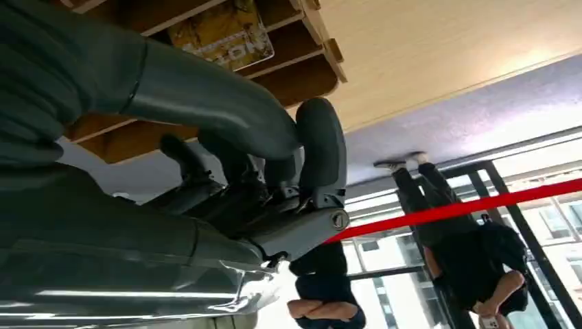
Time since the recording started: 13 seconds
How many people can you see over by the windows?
There are two people by the windows.
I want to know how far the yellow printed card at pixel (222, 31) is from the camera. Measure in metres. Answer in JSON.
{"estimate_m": 0.188}
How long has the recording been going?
It has been going for 13 seconds.
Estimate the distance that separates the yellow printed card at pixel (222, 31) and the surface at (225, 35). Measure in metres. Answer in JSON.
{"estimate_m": 0.003}
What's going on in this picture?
An upside-down view shows a dark robotic hand near a red strip, with a wooden rack holding a yellow printed item, a light wooden surface, and people in dark clothes by large windows.
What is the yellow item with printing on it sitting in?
It is in the wooden rack.
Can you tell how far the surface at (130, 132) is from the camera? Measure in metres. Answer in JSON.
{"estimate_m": 0.266}
